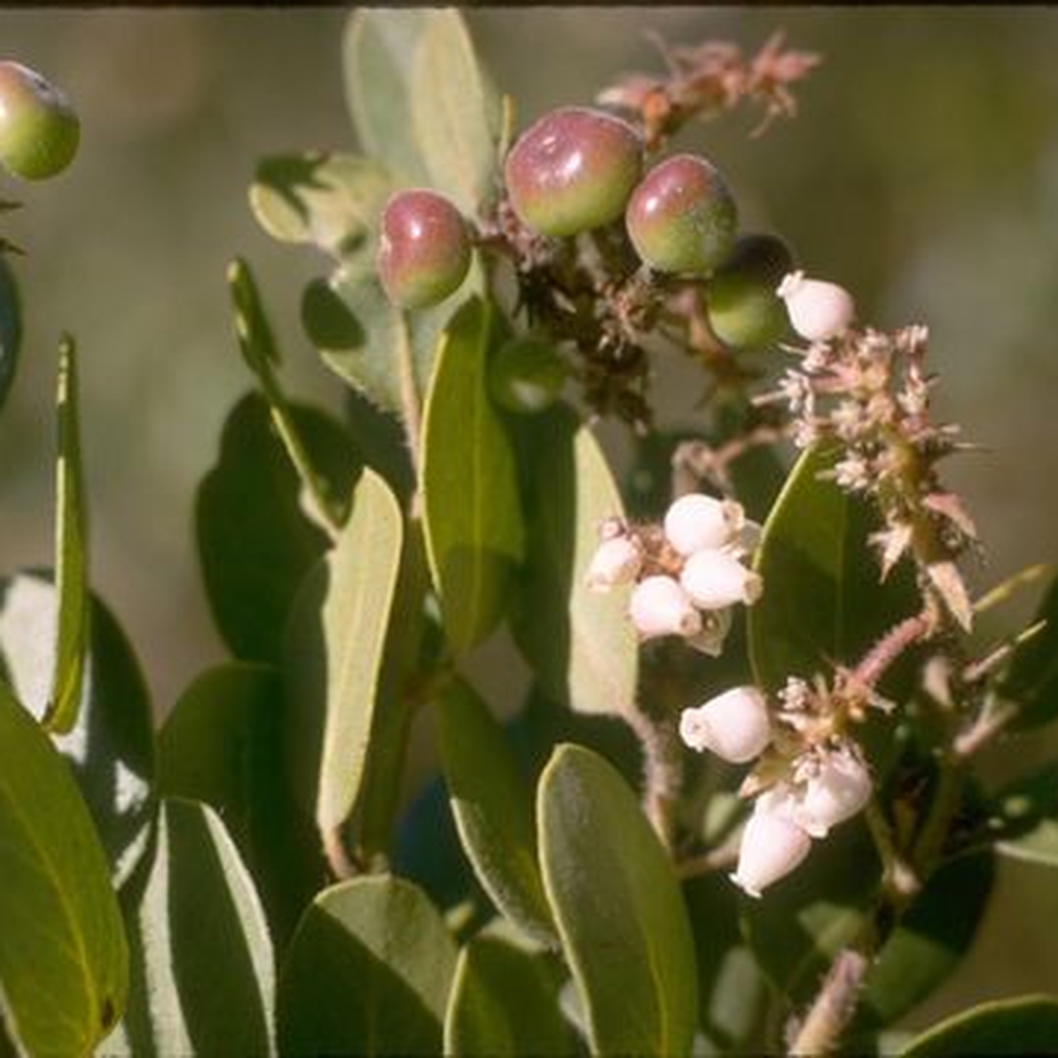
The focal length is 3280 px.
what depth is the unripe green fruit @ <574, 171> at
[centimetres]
21.6
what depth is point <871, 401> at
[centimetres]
20.5
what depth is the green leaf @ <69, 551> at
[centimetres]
21.3
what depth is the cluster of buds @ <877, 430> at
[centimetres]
20.5
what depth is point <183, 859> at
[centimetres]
21.5
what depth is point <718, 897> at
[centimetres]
24.4
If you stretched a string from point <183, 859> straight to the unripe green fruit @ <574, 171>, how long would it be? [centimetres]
5.2
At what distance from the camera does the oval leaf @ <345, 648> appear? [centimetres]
22.2
